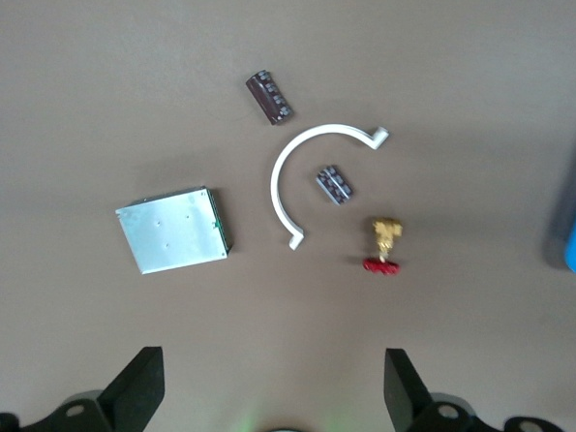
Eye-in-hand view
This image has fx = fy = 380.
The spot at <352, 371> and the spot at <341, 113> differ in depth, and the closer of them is the spot at <341, 113>.
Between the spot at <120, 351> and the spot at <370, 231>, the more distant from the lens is the spot at <120, 351>.
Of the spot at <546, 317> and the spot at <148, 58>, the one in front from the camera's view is the spot at <148, 58>.
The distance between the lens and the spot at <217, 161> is 51.3 cm.
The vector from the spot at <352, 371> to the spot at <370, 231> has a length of 24.6 cm.
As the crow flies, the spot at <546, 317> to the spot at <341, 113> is 44.1 cm.
